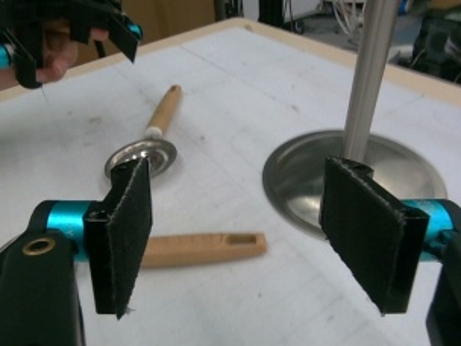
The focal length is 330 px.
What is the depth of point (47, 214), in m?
0.075
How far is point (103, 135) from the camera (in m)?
0.401
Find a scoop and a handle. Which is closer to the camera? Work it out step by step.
Scoop: pixel (152, 147), depth: about 34.7 cm
Handle: pixel (199, 249), depth: about 23.2 cm
Comparison: 23.2 < 34.7
Closer: handle
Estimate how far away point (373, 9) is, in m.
0.200
